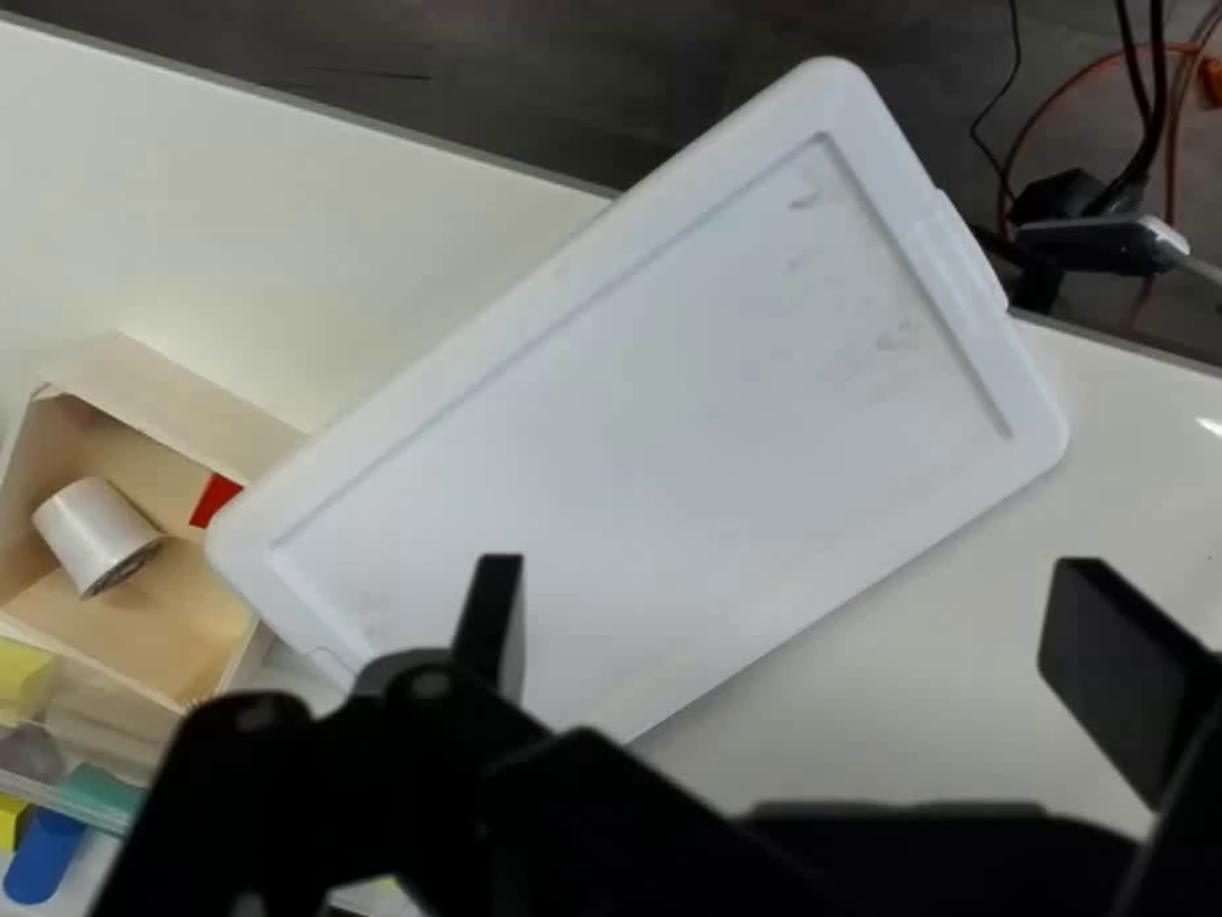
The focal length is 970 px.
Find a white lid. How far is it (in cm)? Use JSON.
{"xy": [644, 424], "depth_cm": 41.2}
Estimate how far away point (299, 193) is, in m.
0.429
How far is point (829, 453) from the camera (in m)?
0.419
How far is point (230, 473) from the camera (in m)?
0.413
